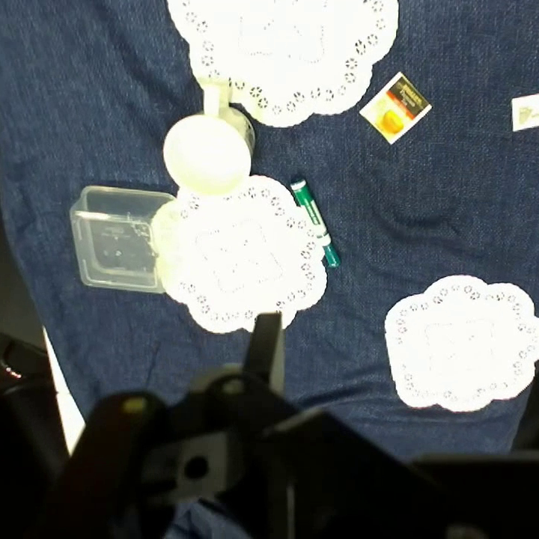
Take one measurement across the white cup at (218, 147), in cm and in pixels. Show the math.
Physical span ≈ 9.0 cm
Edge pixels: (180, 119), (250, 170)
Apparent span = sqrt((250 - 180)^2 + (170 - 119)^2) = 87 px
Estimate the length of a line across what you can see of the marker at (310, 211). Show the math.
Physical span ≈ 13.3 cm
Edge pixels: (295, 180), (337, 265)
Apparent span = sqrt((337 - 295)^2 + (265 - 180)^2) = 95 px
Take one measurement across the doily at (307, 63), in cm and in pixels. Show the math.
Physical span ≈ 21.1 cm
Edge pixels: (190, 63), (374, 63)
Apparent span = 374 - 190 = 184 px
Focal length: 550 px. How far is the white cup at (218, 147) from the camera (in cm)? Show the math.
Depth = focal length * physical span / apparent span = 550 * 9.0 / 87 = 56.9 cm
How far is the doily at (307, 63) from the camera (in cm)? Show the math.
Depth = focal length * physical span / apparent span = 550 * 21.1 / 184 = 63.1 cm
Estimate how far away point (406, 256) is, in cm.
74.9
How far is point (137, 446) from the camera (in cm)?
9.6
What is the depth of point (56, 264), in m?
0.783
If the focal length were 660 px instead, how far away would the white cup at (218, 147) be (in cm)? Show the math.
Depth = focal length * physical span / apparent span = 660 * 9.0 / 87 = 68.3 cm
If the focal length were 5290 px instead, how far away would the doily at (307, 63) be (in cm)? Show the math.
Depth = focal length * physical span / apparent span = 5290 * 21.1 / 184 = 606.6 cm
